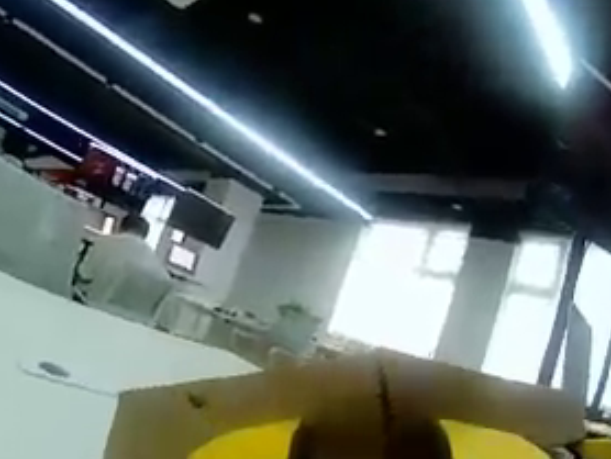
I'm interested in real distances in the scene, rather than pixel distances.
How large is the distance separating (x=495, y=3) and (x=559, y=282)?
3.23m

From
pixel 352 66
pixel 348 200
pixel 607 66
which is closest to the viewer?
pixel 607 66

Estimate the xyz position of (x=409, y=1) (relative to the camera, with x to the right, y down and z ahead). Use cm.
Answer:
(57.9, -133.2, 241.1)

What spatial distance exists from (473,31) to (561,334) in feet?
7.08

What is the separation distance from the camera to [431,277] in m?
5.14

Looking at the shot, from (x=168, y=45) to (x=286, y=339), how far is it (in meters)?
2.65

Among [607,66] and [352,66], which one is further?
[352,66]

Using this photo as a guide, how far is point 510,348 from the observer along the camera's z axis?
4307mm

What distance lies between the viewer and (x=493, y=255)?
4.86 metres

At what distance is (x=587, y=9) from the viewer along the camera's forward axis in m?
1.87

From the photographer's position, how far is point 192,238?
3859 millimetres

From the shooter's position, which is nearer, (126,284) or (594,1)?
(594,1)

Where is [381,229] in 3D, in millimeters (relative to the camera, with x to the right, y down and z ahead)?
(950, 0, 5759)

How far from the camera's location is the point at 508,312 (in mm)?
4488

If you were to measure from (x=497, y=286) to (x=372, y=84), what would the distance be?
2.68 m

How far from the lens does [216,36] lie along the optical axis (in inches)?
131.39

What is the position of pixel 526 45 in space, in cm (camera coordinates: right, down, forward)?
(129.7, -111.4, 238.4)

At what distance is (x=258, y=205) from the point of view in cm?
634.1

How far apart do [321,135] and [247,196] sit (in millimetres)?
1953

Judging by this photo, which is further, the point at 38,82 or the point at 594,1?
the point at 38,82

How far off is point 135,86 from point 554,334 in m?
4.98

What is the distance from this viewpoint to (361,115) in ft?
12.77

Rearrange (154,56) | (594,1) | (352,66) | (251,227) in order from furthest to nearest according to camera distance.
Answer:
(251,227) → (154,56) → (352,66) → (594,1)
